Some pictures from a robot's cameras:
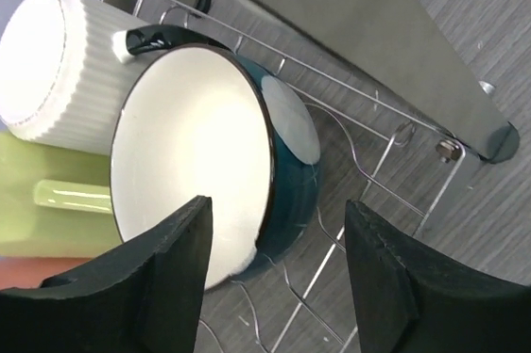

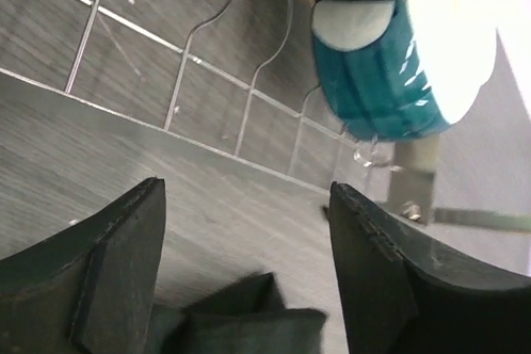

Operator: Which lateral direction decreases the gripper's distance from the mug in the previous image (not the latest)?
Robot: left
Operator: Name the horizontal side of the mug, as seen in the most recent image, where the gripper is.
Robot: left
